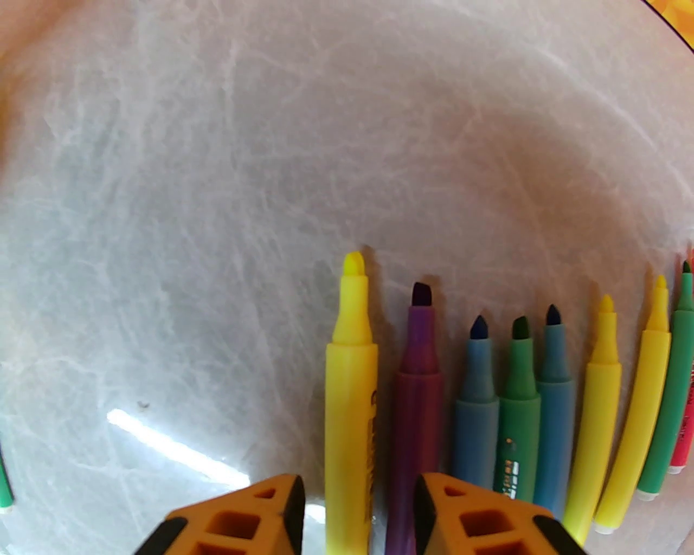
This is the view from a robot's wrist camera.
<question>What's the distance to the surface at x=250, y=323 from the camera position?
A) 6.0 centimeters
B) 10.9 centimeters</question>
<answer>B</answer>
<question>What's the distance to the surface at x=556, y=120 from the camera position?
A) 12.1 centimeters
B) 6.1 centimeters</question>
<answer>A</answer>
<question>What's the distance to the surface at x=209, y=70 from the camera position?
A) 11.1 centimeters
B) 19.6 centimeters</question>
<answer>A</answer>
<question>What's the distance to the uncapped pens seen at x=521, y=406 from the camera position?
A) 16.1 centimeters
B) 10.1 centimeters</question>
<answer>B</answer>
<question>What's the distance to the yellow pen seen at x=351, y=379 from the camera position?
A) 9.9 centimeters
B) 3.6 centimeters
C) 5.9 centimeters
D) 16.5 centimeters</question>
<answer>A</answer>
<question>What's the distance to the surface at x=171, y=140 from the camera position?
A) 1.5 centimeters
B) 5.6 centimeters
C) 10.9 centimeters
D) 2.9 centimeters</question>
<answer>C</answer>
